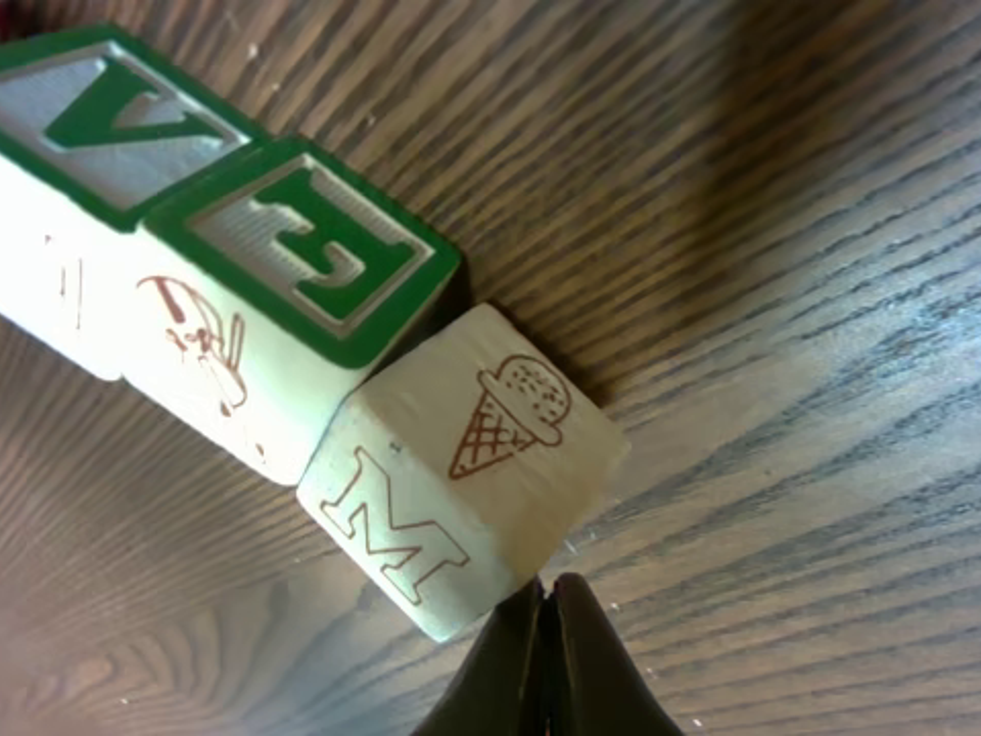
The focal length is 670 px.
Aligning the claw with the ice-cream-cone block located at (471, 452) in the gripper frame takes 0.9cm to the left and 2.6cm up.
